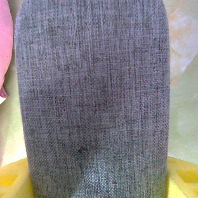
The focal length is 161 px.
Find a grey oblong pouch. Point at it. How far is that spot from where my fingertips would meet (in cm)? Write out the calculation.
Where the fingertips would meet: at (97, 162), depth ≈ 9.3 cm
Grey oblong pouch: at (91, 95), depth ≈ 5.7 cm
Forward = object depth - fingertip depth = 5.7 - 9.3 = -3.6 cm
Right of the fingertips ≈ -0.3 cm
Down from the fingertips ≈ -3.8 cm
Distance = √(forward² + right² + down²) = √((-3.6)² + (-0.3)² + (-3.8)²) = 5.2 cm
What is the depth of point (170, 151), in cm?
11.3
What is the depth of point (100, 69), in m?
0.056
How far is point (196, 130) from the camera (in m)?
0.107
